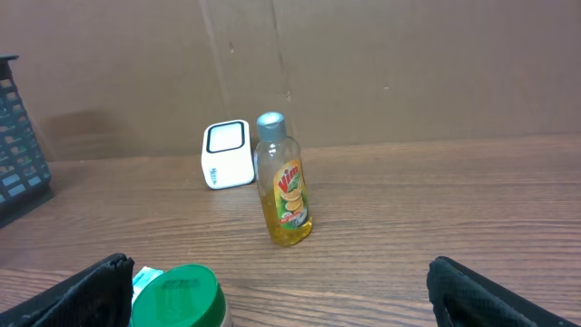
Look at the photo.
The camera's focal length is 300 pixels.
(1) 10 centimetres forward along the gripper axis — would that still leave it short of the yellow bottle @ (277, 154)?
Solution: yes
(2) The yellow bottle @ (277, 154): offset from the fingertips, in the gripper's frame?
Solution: left by 1.3 centimetres; down by 5.8 centimetres; forward by 23.2 centimetres
